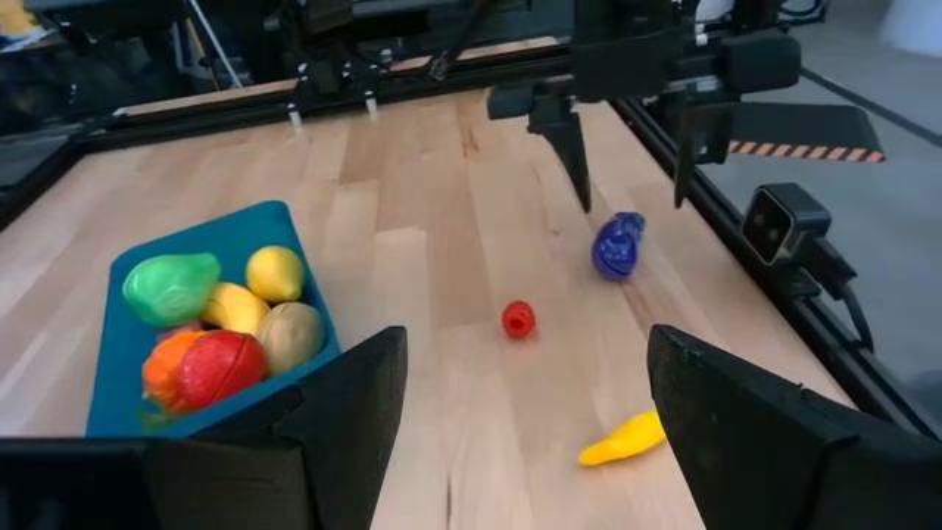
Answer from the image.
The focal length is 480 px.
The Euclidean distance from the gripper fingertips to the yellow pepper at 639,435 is 0.169 metres.
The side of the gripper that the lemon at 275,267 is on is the left.
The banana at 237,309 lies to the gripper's left.
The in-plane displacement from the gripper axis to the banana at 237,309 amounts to 0.175 metres to the left and 0.082 metres down.
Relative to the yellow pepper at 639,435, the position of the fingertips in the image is higher.
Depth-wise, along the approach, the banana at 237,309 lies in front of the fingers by 0.201 metres.
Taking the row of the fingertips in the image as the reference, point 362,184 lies above it.
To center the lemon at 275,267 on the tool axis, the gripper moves 0.158 metres to the left and 0.061 metres down.
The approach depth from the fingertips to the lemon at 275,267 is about 0.232 metres.
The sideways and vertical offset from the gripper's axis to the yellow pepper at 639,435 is 0.074 metres to the right and 0.108 metres down.
